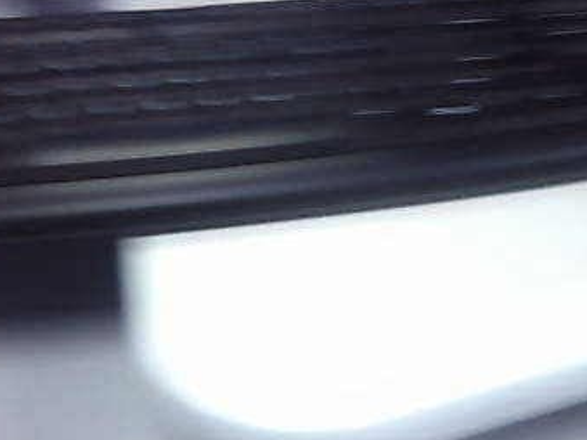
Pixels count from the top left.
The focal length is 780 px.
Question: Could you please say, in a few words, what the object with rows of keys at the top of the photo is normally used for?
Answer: Typing on a computer

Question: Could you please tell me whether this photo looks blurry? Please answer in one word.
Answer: Yes

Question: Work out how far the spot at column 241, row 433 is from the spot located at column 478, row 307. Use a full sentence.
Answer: As the crow flies, the spot at column 241, row 433 to the spot located at column 478, row 307 is 78 millimeters.

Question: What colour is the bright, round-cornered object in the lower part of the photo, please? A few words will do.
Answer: Bright white

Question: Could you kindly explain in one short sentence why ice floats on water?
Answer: Ice floats because it is less dense than liquid water.

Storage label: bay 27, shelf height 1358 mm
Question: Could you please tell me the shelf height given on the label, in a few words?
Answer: 1358 mm

